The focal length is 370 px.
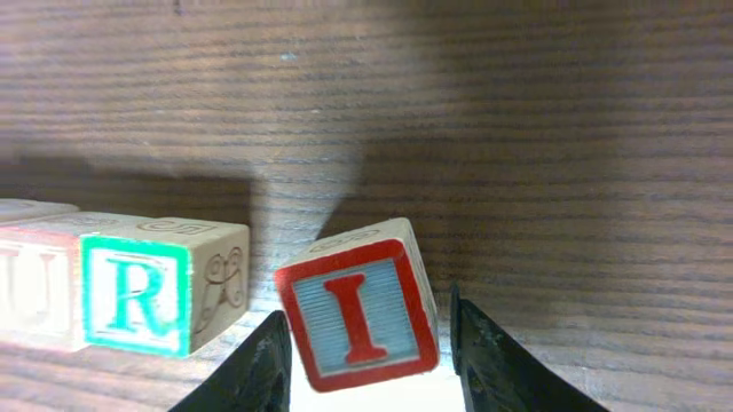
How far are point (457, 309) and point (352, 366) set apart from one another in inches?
1.12

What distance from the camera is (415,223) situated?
0.345 ft

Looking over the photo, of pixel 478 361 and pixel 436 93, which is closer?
pixel 478 361

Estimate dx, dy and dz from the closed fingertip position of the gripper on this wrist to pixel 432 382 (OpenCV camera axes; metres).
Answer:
(0.021, 0.018, 0.014)

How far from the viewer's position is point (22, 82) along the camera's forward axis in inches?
4.76

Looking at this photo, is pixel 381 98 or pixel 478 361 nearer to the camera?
pixel 478 361

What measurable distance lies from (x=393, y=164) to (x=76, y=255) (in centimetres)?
8.3

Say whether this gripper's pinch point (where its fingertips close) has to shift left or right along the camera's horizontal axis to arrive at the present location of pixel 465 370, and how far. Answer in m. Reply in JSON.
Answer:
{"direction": "right", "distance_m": 0.024}

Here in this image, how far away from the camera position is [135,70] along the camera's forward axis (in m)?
0.114

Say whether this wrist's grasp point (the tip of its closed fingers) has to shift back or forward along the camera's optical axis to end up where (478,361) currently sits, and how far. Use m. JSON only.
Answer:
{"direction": "back", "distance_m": 0.019}

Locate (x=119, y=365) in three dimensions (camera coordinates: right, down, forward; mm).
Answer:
(-83, 55, 126)

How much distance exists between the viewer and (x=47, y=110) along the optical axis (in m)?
0.120

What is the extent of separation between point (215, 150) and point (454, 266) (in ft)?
0.257

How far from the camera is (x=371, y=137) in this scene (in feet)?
0.344

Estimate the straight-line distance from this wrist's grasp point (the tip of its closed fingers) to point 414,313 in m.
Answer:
0.022

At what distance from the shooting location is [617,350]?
100 mm

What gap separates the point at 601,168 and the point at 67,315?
0.141m

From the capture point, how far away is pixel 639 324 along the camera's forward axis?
98 mm

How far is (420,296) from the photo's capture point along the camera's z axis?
7.9cm

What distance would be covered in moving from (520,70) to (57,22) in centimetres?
14.1

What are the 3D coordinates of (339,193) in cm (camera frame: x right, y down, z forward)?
(-0.7, -0.3, 10.8)

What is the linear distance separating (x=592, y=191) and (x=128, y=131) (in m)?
0.137

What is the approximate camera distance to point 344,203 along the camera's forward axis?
0.354 feet

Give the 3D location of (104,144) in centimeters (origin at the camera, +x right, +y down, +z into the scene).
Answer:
(-8.3, -1.9, 11.8)

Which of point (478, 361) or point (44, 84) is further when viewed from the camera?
point (44, 84)
